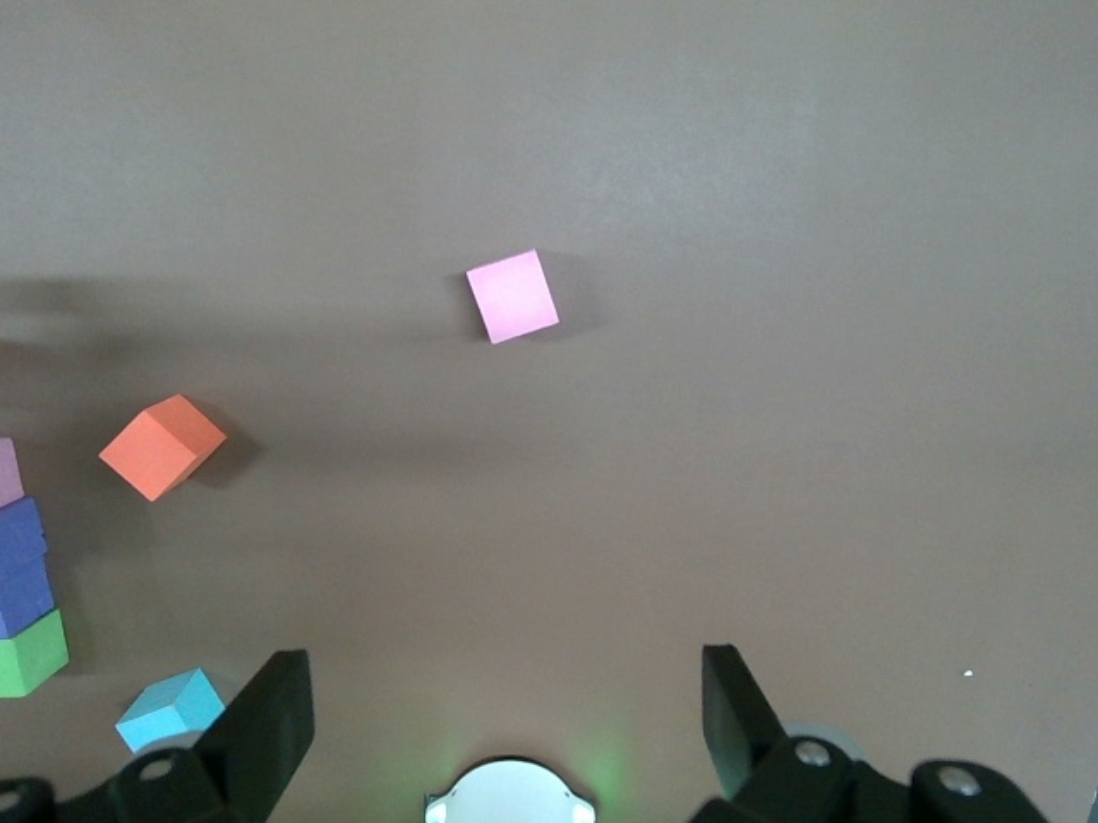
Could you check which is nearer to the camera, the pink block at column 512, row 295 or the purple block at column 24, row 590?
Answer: The pink block is the nearer one.
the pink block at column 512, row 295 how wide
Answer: About 0.059 meters.
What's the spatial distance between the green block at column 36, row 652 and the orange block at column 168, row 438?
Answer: Best guess: 0.290 meters.
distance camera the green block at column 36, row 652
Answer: Its depth is about 0.651 meters.
